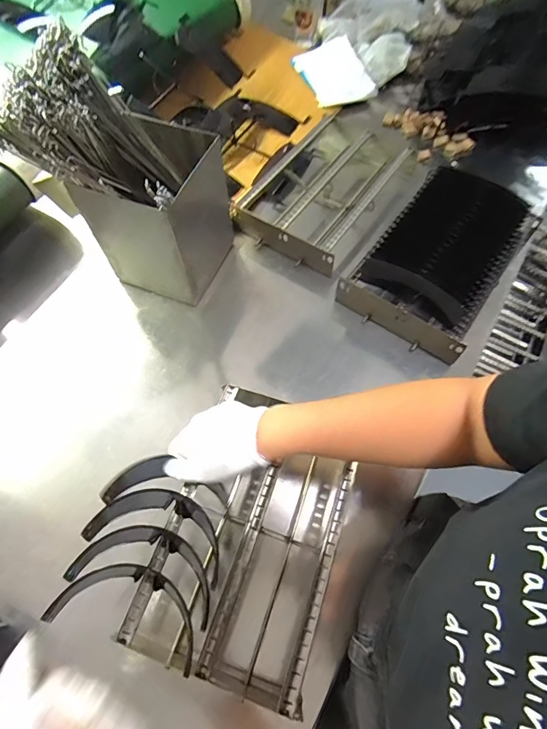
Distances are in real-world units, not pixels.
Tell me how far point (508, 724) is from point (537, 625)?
0.047 metres

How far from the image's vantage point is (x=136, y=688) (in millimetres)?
514

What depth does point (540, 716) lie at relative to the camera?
183 mm

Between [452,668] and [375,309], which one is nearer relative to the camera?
[452,668]

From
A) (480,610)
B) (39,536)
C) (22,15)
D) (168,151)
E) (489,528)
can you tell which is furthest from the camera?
(22,15)

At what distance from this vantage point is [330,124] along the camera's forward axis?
820 millimetres

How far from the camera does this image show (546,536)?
21.6 centimetres

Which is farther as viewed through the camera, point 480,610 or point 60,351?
point 60,351

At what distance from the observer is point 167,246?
0.569 metres

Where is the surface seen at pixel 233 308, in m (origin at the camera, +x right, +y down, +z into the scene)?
(-0.068, -0.095, 0.690)

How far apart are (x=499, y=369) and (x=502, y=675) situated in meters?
1.203

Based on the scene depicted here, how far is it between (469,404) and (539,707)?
0.217 m

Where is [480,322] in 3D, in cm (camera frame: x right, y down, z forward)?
(65.6, -13.2, 130.3)

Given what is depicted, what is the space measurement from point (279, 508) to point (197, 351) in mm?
281

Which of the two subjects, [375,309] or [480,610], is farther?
[375,309]

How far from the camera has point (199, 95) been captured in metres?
0.878

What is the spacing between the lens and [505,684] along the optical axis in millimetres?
206

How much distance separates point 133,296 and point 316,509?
1.478 feet

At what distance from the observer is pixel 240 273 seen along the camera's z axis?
0.728 m

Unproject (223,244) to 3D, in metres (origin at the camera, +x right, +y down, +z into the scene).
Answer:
(-0.086, -0.206, 0.710)

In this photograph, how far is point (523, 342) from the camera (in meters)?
1.242

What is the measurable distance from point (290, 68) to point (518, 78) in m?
0.485

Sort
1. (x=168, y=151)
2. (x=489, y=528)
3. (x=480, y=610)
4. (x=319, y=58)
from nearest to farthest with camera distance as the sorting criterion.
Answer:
(x=480, y=610) < (x=489, y=528) < (x=168, y=151) < (x=319, y=58)
